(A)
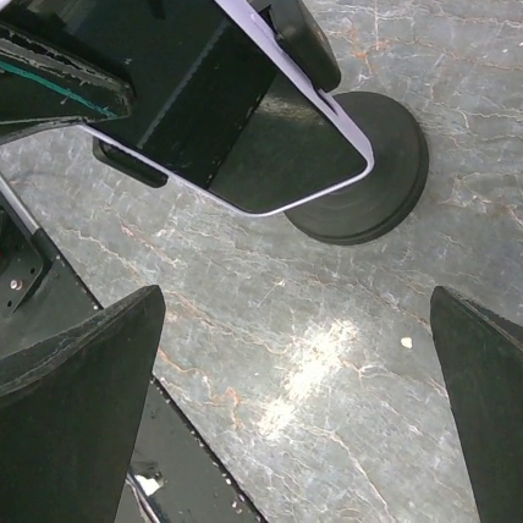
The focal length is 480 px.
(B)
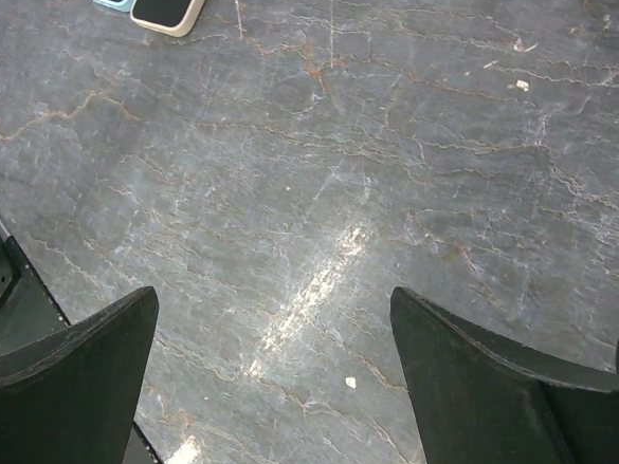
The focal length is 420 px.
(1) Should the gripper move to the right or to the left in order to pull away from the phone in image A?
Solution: right
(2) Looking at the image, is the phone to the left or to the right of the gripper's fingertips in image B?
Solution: left
